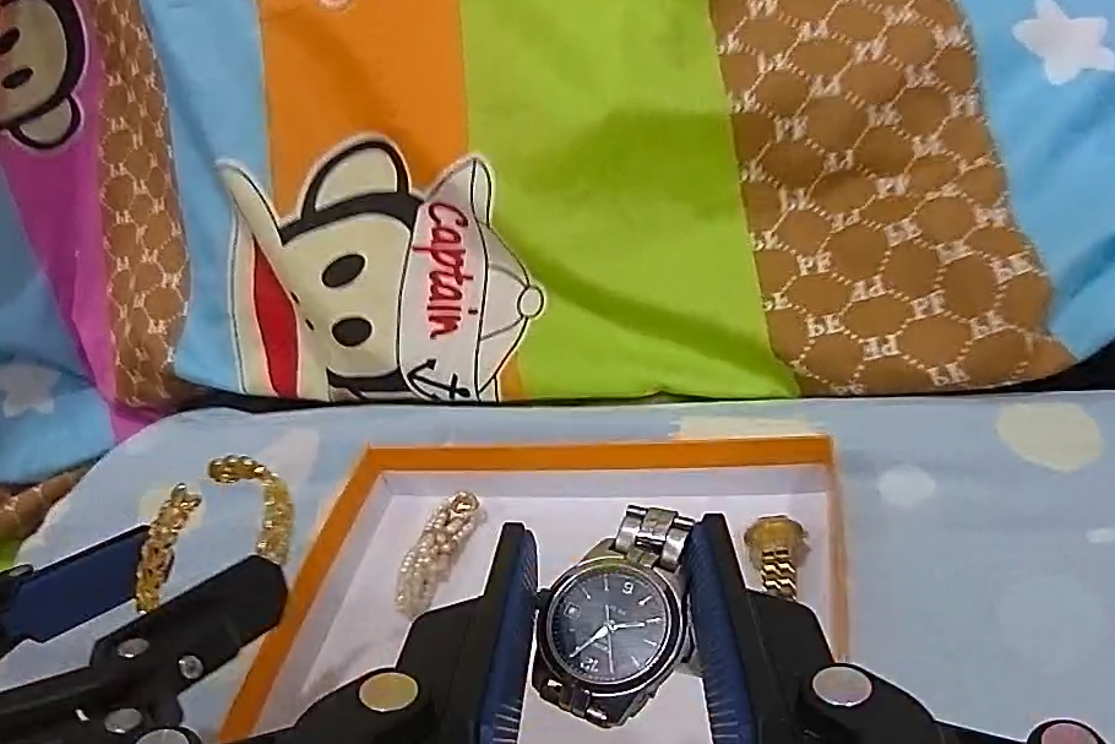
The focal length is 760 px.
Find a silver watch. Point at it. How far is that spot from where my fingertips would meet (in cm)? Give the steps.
Where the fingertips would meet: pixel (621, 570), depth ≈ 12.9 cm
Silver watch: pixel (613, 622), depth ≈ 11.6 cm
Ahead = object depth − fingertip depth = 11.6 − 12.9 = -1.3 cm
Right of the fingertips ≈ -0.1 cm
Down from the fingertips ≈ 0.5 cm
Straight-line distance = √(ahead² + right² + down²) = √((-1.3)² + (-0.1)² + 0.5²) = 1.4 cm
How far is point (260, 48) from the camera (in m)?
0.415
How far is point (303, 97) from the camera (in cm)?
42.2
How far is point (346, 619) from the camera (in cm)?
29.3
